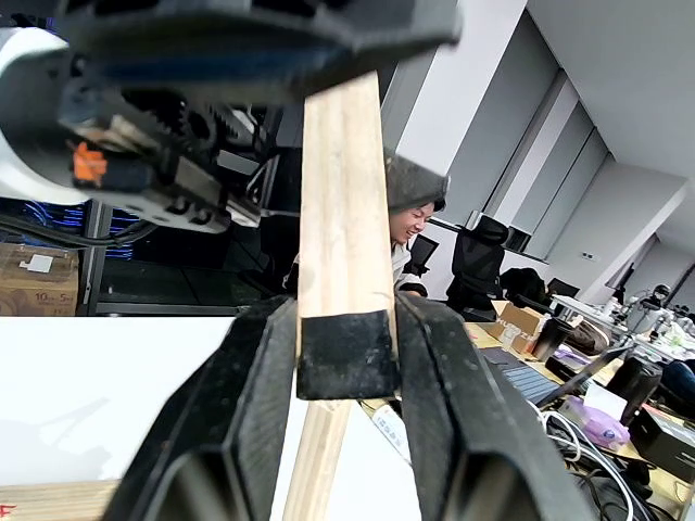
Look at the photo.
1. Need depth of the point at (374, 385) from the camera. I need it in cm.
Approximately 9.1cm.
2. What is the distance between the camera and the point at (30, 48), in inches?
Approximately 5.3in.
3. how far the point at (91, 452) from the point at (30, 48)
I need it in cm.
Approximately 36.5cm.
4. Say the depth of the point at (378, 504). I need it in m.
Approximately 0.413m.
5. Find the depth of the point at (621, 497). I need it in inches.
Approximately 23.1in.
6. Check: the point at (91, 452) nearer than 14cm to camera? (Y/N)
N.
